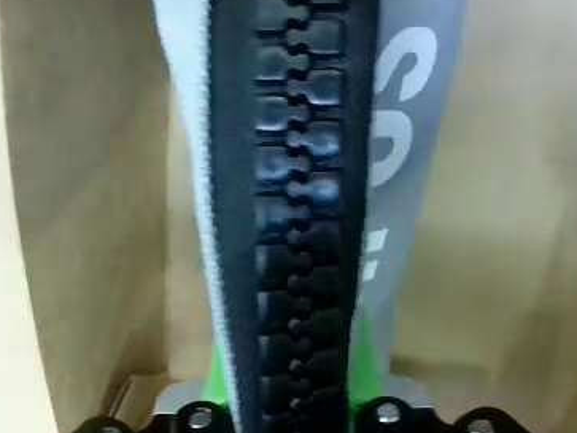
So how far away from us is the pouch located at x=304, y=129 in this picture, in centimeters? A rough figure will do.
8 centimeters.
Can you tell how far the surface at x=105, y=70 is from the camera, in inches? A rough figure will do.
6 inches.
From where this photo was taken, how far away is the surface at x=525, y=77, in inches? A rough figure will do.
6 inches.
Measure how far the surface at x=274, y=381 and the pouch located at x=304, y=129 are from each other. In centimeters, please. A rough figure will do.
4 centimeters.
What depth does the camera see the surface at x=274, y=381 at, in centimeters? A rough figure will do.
9 centimeters.
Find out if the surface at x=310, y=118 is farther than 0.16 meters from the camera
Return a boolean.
False
